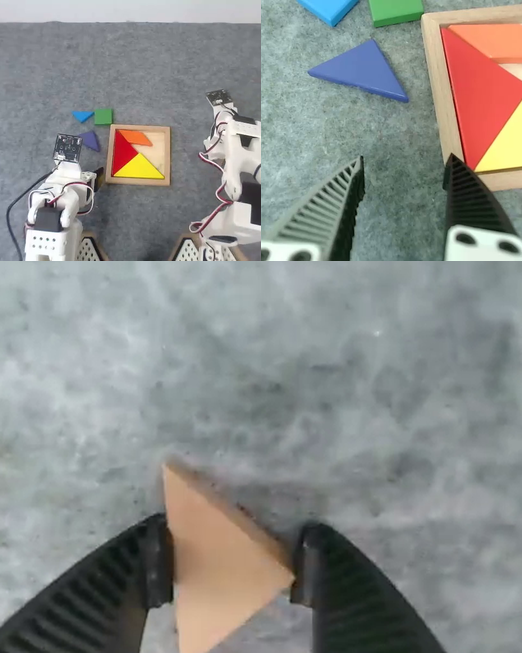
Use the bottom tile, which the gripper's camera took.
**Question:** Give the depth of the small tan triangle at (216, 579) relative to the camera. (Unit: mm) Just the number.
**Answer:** 116

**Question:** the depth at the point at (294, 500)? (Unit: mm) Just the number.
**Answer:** 121

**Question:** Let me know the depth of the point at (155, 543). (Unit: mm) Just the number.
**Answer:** 109

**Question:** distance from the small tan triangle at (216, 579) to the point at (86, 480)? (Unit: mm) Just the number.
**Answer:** 33

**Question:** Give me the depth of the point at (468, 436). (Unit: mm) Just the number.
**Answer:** 119

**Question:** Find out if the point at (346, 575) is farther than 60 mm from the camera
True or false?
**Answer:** true

